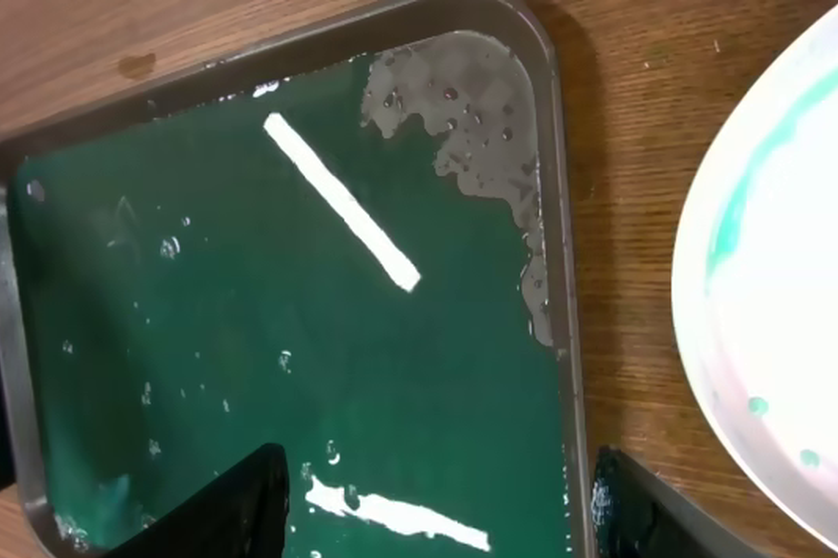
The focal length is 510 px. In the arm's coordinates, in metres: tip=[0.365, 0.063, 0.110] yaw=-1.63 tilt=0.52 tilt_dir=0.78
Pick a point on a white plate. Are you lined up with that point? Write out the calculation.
White plate: pixel (810, 264)
Going straight down, the gripper lands at: (558, 345)
Error right in the picture ≈ 0.081 m
Error up in the picture ≈ 0.035 m
Picture right, in the arm's axes = (cos(yaw), sin(yaw)) = (cos(-1.63), sin(-1.63)) = (-0.059, -0.998)
Picture up, in the arm's axes = (-sin(yaw), cos(yaw)) = (0.998, -0.059)
Move = error right × picture right + error up × picture up = 0.081 × (-0.059, -0.998) + 0.035 × (0.998, -0.059) = (0.030, -0.083) m
Target = tip + move = (0.365, 0.063) + (0.030, -0.083) = (0.395, -0.020) m
Length of the move = √(0.030² + (-0.083)²) = 0.088 m
Lined up (within 0.02 m)? 0.088 ≥ 0.02, so no
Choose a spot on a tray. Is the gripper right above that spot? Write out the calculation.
Tray: pixel (387, 25)
Going straight down, the gripper lands at: (558, 345)
Error right in the picture ≈ -0.073 m
Error up in the picture ≈ 0.132 m
Picture right, in the arm's axes = (cos(yaw), sin(yaw)) = (cos(-1.63), sin(-1.63)) = (-0.059, -0.998)
Picture up, in the arm's axes = (-sin(yaw), cos(yaw)) = (0.998, -0.059)
Move = error right × picture right + error up × picture up = -0.073 × (-0.059, -0.998) + 0.132 × (0.998, -0.059) = (0.136, 0.065) m
Target = tip + move = (0.365, 0.063) + (0.136, 0.065) = (0.501, 0.128) m
Length of the move = √(0.136² + 0.065²) = 0.151 m
Lined up (within 0.02 m)? 0.151 ≥ 0.02, so no
